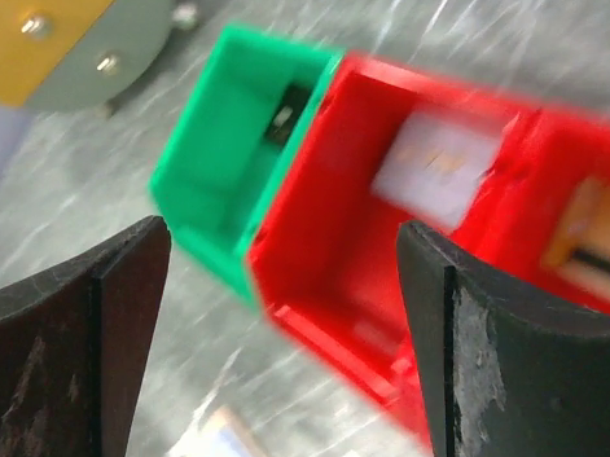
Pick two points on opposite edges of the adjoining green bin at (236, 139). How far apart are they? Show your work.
Real size: about 17.1 cm
Opposite edges: (197, 258), (275, 37)
Size in pixels = sqrt((275 - 197)^2 + (258 - 37)^2) = 234 px
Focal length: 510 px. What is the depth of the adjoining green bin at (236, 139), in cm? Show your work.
Depth = focal length * real size / size in pixels = 510 * 17.1 / 234 = 37.3 cm
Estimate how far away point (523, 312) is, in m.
0.08
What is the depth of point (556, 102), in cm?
30.7
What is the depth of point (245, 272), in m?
0.36
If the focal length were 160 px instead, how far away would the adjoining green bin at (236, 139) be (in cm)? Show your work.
Depth = focal length * real size / size in pixels = 160 * 17.1 / 234 = 11.7 cm
